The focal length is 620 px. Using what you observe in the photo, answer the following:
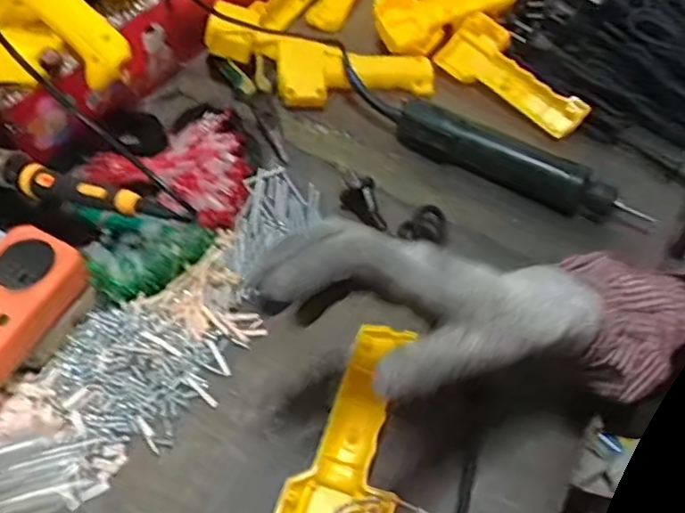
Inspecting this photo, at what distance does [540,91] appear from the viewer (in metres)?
0.631

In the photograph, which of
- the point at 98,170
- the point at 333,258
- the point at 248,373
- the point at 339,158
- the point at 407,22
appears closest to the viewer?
the point at 333,258

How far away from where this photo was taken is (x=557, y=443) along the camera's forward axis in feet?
1.486

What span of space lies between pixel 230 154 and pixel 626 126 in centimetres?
39.5

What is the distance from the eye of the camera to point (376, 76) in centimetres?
63.8

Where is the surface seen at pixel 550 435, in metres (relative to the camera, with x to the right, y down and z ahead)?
(0.152, 0.131, 0.454)

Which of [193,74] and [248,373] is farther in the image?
[193,74]

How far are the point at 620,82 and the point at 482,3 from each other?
0.588ft

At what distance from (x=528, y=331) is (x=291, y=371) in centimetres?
20.3

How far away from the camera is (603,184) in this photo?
1.814ft

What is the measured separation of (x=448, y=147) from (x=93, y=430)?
0.386 metres

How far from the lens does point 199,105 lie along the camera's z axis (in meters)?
0.616

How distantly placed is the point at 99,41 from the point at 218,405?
0.316 m

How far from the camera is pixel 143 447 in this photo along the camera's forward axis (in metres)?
0.427

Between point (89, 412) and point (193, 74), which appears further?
point (193, 74)

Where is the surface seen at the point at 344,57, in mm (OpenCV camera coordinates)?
(2, -203, 631)

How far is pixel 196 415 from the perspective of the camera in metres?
0.443

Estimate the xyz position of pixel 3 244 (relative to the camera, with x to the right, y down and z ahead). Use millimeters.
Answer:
(-238, -8, 436)

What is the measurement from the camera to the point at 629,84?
0.645 m

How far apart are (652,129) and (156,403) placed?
540 mm

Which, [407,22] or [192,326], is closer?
[192,326]

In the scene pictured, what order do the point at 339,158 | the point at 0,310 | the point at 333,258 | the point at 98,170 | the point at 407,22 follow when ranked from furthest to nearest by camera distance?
the point at 407,22, the point at 339,158, the point at 98,170, the point at 0,310, the point at 333,258

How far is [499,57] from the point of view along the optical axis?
0.646 metres
